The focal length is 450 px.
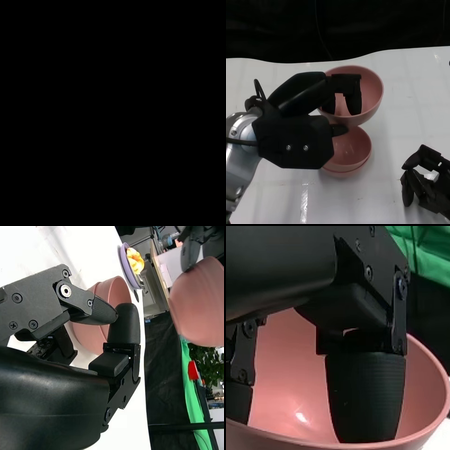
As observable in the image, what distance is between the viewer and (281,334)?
0.728ft

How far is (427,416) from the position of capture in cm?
17.5

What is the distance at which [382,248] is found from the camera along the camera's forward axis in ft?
0.45

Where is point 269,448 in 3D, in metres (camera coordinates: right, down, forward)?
(-0.019, 0.031, 0.122)

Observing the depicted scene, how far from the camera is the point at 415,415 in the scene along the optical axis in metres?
0.18

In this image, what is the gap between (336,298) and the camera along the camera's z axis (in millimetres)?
125

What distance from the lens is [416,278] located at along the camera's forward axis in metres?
0.92

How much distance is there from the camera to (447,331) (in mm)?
1000

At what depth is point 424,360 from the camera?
20.0 cm

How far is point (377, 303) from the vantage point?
0.13 metres
